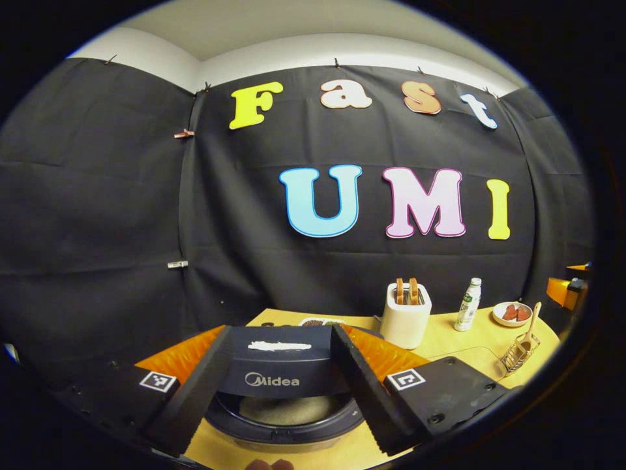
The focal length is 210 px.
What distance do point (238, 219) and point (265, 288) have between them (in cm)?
35.4

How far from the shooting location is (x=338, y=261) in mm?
800

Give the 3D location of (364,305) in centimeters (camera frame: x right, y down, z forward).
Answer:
(21.9, 31.9, 78.8)

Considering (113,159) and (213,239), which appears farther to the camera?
(213,239)

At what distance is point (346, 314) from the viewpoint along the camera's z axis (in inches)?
31.45

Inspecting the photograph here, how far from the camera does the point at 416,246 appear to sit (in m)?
0.751

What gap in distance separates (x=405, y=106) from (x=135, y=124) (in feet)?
3.984

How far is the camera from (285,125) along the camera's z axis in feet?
2.649

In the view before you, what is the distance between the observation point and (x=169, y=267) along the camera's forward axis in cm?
76.3

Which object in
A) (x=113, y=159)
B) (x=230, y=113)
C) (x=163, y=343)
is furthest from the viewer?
(x=230, y=113)

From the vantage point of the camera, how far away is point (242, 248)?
82.4cm

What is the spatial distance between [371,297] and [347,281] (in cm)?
12.9

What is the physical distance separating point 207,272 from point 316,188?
0.652 m

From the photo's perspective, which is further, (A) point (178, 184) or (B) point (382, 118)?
(A) point (178, 184)

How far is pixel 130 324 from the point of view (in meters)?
0.509

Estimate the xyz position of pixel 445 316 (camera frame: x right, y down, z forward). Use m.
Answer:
(0.547, 0.356, 0.650)

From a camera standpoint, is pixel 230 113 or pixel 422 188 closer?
pixel 422 188

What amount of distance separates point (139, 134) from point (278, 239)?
829 millimetres

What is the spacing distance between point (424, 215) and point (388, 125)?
45.3cm

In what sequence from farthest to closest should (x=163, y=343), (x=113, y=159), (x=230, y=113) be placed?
1. (x=230, y=113)
2. (x=163, y=343)
3. (x=113, y=159)

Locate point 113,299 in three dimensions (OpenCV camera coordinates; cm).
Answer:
(-71.8, 27.6, 46.3)

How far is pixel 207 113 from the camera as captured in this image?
2.730 ft

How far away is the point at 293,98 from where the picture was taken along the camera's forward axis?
797 mm
